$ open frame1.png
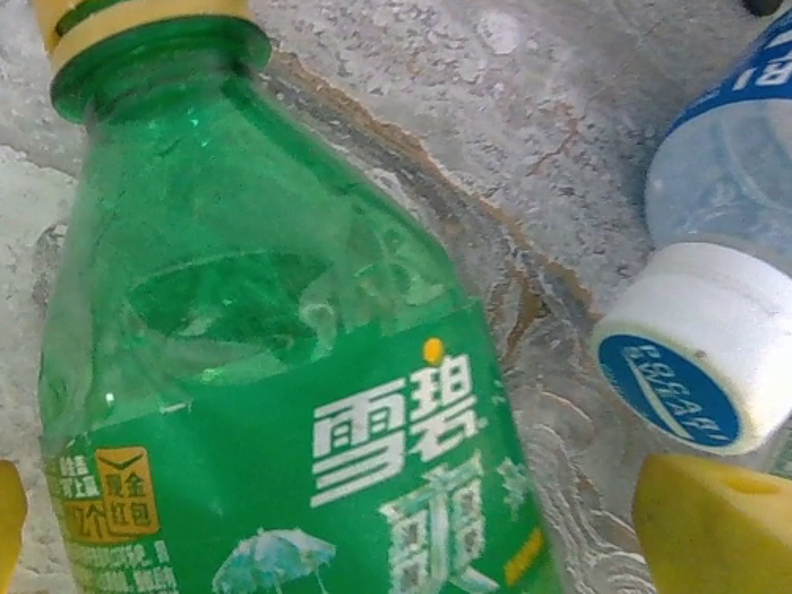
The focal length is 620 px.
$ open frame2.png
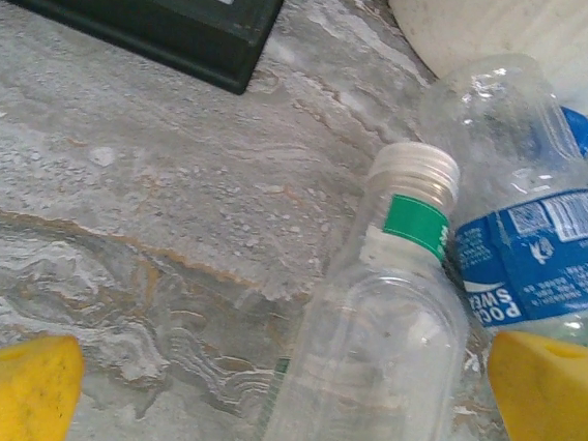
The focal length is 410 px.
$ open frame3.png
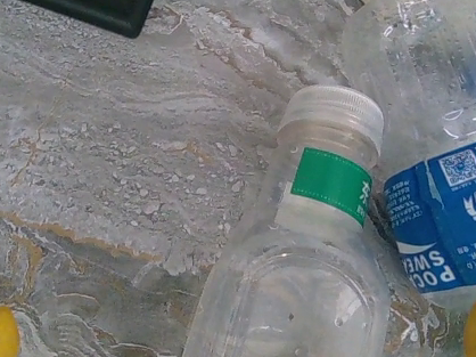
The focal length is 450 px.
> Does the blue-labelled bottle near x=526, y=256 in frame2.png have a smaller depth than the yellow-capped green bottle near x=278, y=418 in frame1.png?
no
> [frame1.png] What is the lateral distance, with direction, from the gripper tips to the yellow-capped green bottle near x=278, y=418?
5 millimetres to the left
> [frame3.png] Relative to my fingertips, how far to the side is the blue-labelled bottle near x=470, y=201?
81 millimetres to the right
